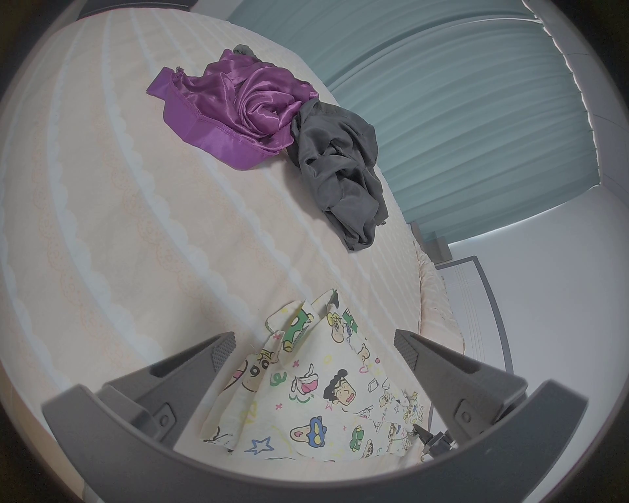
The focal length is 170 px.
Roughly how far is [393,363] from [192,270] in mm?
464

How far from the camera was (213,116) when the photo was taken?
0.160 metres

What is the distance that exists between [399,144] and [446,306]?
1.220 m

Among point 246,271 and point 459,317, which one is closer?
point 246,271

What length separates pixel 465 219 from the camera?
1226mm

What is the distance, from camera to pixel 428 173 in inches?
45.36

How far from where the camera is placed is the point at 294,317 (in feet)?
0.543

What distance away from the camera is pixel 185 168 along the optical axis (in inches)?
5.49

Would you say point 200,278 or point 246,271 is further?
point 246,271

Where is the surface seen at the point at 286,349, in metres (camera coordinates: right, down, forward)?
(-0.026, 0.092, 0.146)

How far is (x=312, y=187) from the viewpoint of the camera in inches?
8.56

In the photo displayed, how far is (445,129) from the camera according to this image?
2.937 feet

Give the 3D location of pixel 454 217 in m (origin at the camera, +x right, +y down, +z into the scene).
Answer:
(1.296, -0.315, 1.266)

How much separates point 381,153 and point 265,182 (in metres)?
1.377

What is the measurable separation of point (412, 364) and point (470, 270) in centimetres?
152.1

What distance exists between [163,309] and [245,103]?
0.827 ft

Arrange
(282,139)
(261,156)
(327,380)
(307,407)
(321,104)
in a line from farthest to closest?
(321,104)
(282,139)
(261,156)
(327,380)
(307,407)

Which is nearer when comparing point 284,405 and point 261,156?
point 284,405

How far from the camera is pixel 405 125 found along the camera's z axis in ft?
3.317

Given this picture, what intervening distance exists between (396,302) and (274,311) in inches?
16.92

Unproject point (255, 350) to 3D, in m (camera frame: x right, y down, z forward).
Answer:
(-0.056, 0.095, 0.143)

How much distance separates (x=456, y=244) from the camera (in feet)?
4.384

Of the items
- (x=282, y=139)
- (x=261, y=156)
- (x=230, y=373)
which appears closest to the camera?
(x=230, y=373)
